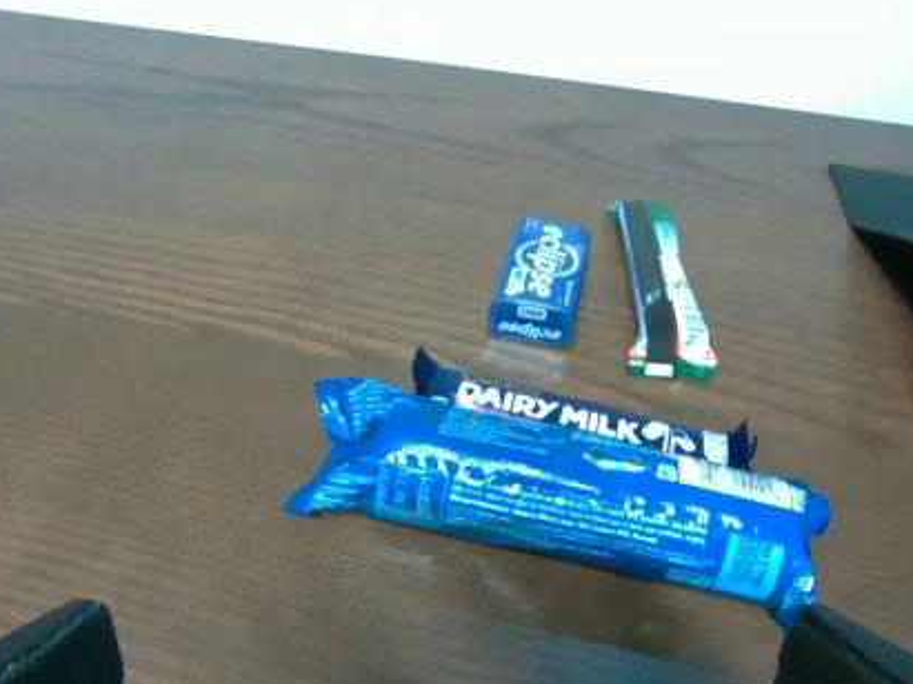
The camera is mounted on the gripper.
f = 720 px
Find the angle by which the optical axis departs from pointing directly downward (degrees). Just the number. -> 49
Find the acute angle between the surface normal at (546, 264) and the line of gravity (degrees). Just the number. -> 4
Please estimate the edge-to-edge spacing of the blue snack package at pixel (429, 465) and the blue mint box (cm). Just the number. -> 9
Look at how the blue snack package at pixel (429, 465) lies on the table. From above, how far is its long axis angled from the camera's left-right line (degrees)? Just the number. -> 14
